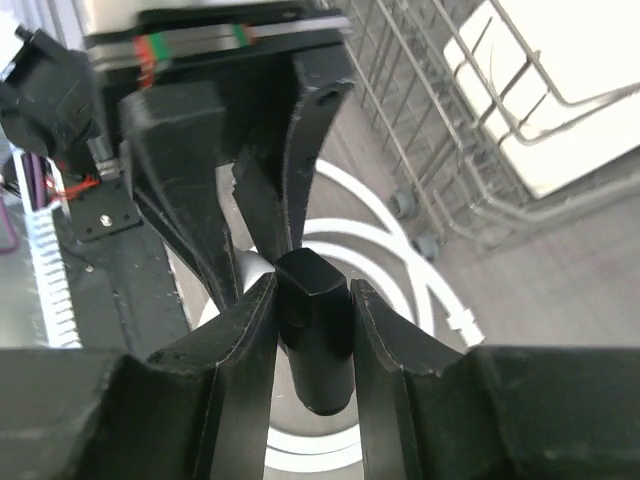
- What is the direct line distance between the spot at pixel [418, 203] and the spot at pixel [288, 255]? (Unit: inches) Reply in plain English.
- As the crow flies, the spot at pixel [418, 203] to the spot at pixel [288, 255] is 12.1 inches.
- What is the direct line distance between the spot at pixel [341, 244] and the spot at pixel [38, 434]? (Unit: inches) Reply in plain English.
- As the crow flies, the spot at pixel [341, 244] to the spot at pixel [38, 434] is 15.4 inches.
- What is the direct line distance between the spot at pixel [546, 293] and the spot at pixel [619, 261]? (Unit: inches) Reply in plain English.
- As the crow flies, the spot at pixel [546, 293] to the spot at pixel [619, 261] is 3.9 inches.
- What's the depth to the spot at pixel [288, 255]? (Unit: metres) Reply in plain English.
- From the lens, the spot at pixel [288, 255] is about 0.130 metres away.
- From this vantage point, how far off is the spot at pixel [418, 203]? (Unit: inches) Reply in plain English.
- The spot at pixel [418, 203] lies at roughly 16.3 inches from the camera.
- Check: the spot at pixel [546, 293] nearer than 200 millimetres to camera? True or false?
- False
